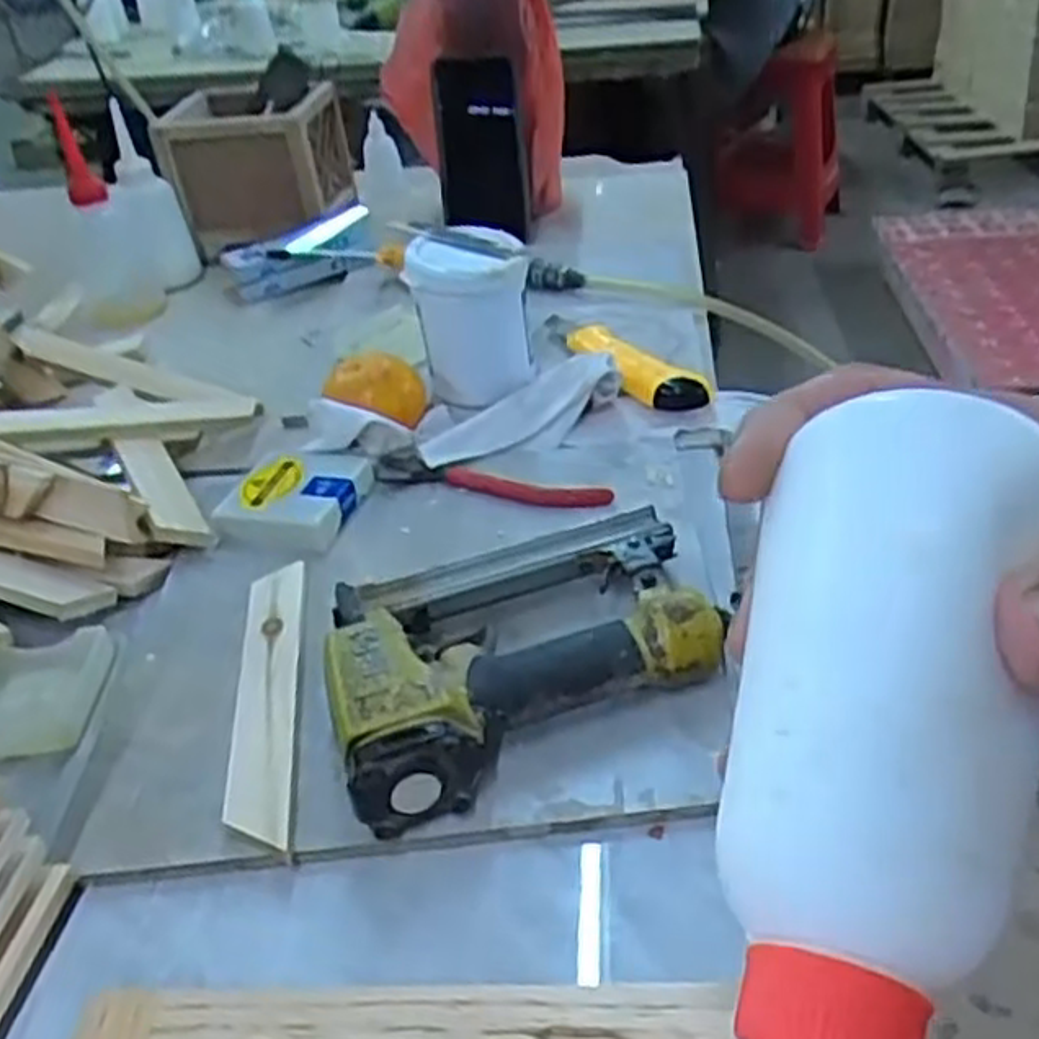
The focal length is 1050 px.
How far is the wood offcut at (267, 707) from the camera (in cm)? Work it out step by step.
Edges: (275, 571), (262, 844)
Actual size ≈ 13.0 cm
Size in the image = √((275 - 262)² + (844 - 571)²) = 273 px
Distance = focal length × actual size / size in the image = 1050 × 13.0 / 273 = 50.0 cm
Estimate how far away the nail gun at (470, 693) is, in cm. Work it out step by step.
Edges: (331, 721), (727, 620)
Actual size ≈ 19.1 cm
Size in the image = √((727 - 331)² + (721 - 620)²) = 409 px
Distance = focal length × actual size / size in the image = 1050 × 19.1 / 409 = 49.0 cm
